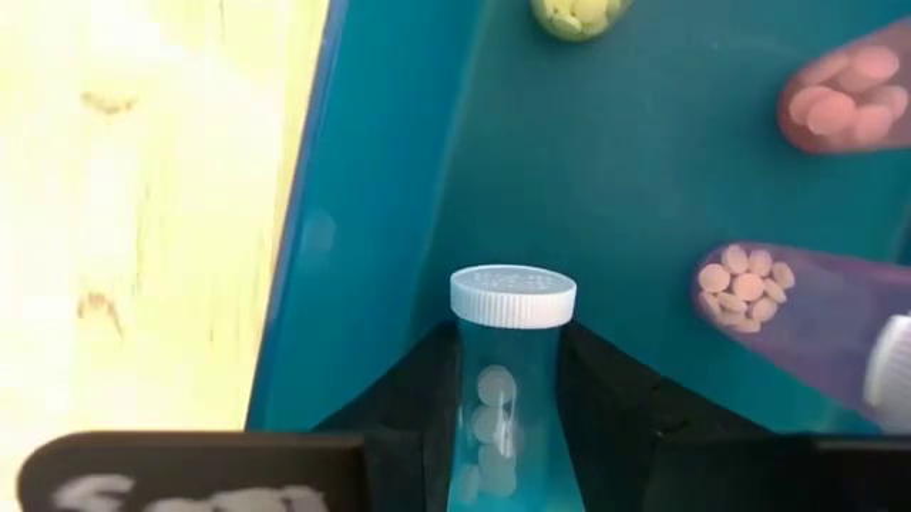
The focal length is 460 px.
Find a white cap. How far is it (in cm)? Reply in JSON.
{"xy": [504, 296], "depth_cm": 8.3}
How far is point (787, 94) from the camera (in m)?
0.10
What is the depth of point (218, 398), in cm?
11.3
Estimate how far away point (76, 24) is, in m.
0.10
